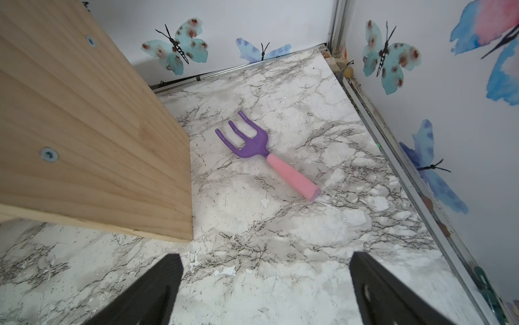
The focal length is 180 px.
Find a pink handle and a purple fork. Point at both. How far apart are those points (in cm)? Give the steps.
Pink handle: pixel (310, 191), depth ≈ 27.8 cm
Purple fork: pixel (255, 147), depth ≈ 34.3 cm
Difference across the image ≈ 11.1 cm
Depth difference = 34.3 - 27.8 = 6.5 cm
Straight-line distance = √(difference across the image² + depth difference²) = √(11.1² + 6.5²) = 12.9 cm
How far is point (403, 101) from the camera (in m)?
0.329
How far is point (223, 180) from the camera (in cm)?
33.1
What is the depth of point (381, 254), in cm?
25.1
